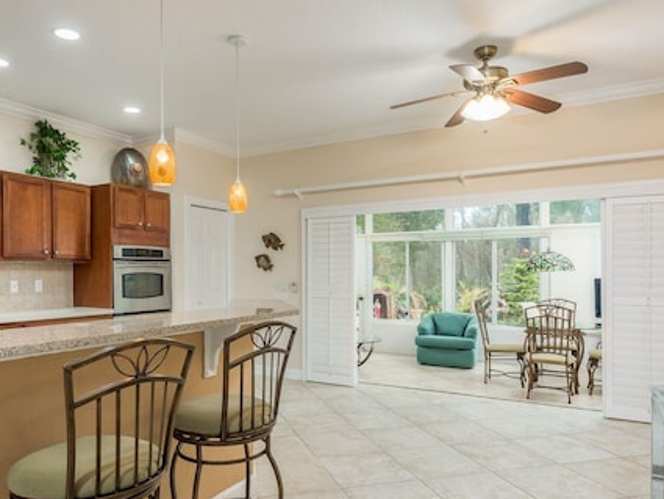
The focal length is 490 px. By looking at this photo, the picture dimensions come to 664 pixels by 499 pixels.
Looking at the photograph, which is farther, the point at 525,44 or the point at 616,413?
the point at 616,413

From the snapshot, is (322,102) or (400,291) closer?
(322,102)

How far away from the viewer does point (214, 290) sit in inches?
239

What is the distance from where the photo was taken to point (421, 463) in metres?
3.46

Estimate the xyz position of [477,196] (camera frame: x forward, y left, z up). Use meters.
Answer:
(5.17, -1.45, 0.53)

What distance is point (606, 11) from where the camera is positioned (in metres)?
3.32

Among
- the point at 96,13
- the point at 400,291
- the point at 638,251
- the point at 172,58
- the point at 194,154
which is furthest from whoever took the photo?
the point at 400,291

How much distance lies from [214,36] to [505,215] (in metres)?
6.19

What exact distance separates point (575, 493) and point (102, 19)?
4129 millimetres

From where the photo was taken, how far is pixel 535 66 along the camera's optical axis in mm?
4194

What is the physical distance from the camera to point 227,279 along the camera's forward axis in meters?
6.30

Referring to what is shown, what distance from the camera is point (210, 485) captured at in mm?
2684

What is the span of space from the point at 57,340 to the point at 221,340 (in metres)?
1.20

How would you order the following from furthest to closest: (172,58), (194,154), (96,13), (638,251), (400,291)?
1. (400,291)
2. (194,154)
3. (638,251)
4. (172,58)
5. (96,13)

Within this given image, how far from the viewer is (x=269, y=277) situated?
6.19m

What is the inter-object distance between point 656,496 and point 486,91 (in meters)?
2.64

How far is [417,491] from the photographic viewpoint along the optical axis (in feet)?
9.86

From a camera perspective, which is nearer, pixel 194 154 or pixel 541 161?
pixel 541 161

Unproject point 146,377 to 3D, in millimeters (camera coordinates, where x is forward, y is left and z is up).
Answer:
(1396, 549, -377)

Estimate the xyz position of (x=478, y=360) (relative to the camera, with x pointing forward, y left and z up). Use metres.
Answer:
(7.76, -2.24, -1.72)

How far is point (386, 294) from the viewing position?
894 centimetres

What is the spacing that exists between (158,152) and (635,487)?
3468mm

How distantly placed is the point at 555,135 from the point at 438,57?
1696mm
